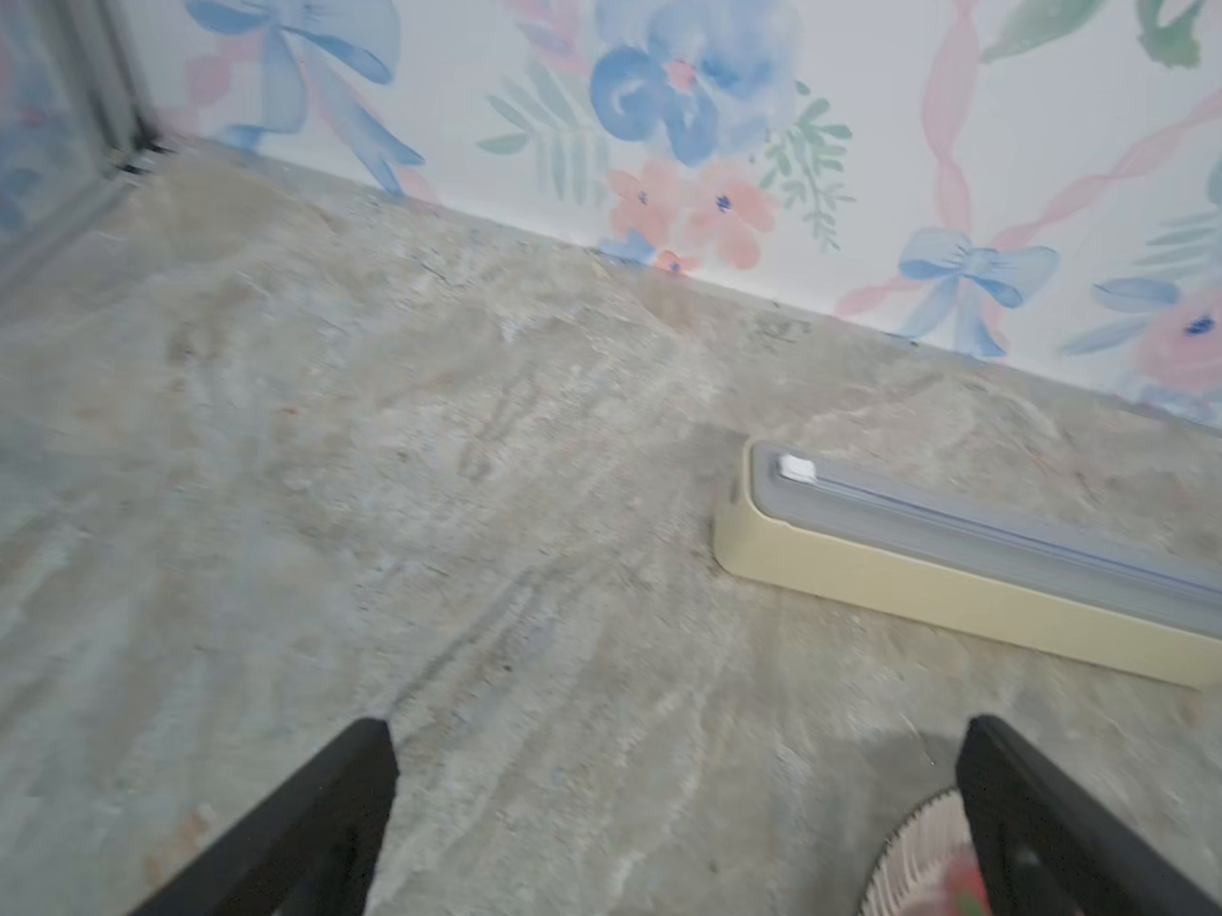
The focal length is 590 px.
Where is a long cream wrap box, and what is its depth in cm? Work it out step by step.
Pixel: (993, 565)
Endpoints: (982, 636), (1014, 523)
Apparent size = sqrt((1014 - 982)**2 + (636 - 523)**2) = 117 px
Actual size ~ 6.8 cm
Distance = focal length * actual size / apparent size = 590 * 6.8 / 117 = 34.3 cm
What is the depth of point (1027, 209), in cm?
50.0
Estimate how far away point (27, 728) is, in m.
0.21
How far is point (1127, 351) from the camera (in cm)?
60.7
